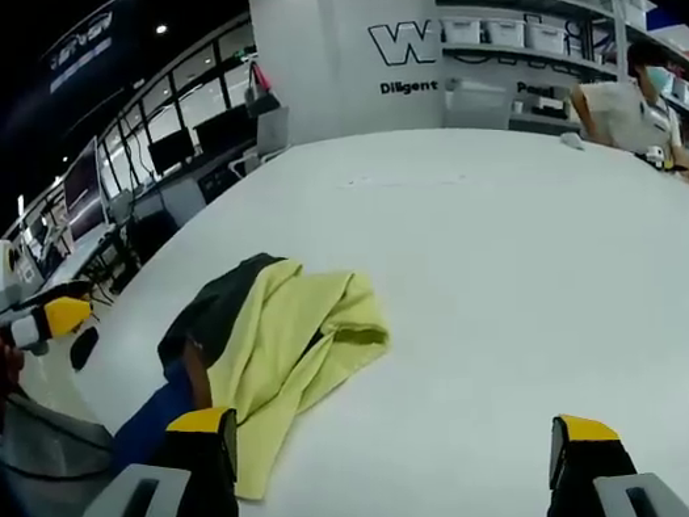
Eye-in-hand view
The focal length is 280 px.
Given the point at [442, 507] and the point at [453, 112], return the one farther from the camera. point at [453, 112]
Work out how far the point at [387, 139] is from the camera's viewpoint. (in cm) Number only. 91.6
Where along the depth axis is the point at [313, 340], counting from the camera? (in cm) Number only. 23.6
